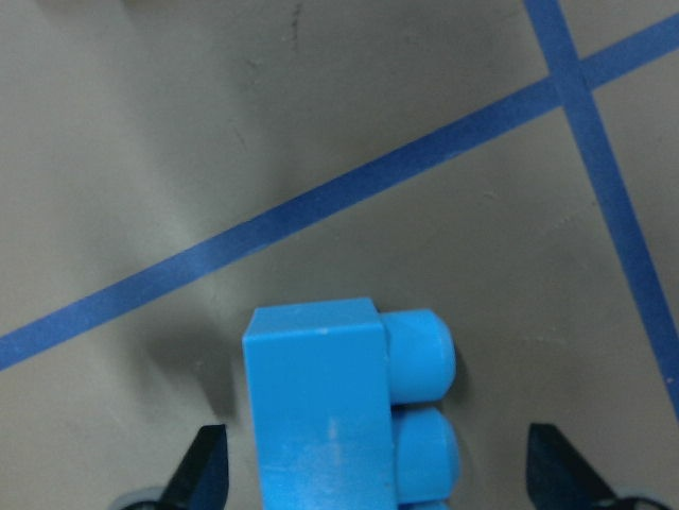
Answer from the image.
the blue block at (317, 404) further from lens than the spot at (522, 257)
No.

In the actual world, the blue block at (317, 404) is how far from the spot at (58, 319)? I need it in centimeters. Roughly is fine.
Around 9 centimeters.

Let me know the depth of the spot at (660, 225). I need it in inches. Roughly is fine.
The spot at (660, 225) sits about 6 inches away.

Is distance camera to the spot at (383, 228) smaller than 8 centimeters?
No.

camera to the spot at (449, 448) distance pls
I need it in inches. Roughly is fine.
6 inches.

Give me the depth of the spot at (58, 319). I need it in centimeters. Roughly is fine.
16 centimeters from the camera.

